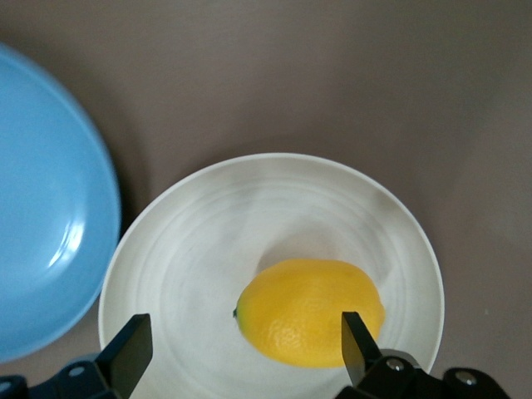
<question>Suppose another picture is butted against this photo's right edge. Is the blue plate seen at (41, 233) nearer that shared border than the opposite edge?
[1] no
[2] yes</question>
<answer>[1]</answer>
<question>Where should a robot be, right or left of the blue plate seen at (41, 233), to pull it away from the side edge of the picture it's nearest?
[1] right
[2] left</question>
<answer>[1]</answer>
